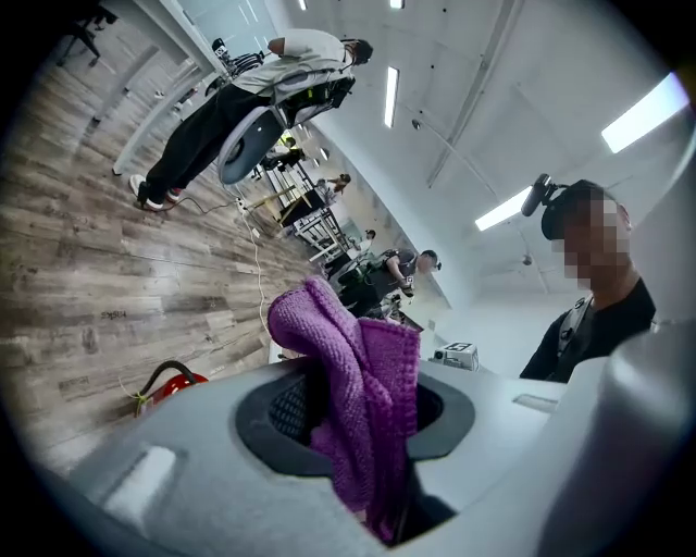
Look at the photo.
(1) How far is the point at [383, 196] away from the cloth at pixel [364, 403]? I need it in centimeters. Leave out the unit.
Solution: 394.2
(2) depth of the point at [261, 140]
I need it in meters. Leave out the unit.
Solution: 0.672
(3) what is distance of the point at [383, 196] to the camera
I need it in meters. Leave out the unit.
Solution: 3.493
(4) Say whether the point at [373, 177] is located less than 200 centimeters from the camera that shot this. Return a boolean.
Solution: False
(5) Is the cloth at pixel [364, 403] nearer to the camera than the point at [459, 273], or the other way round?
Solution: cloth at pixel [364, 403]
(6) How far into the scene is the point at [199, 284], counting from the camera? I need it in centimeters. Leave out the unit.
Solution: 71.0
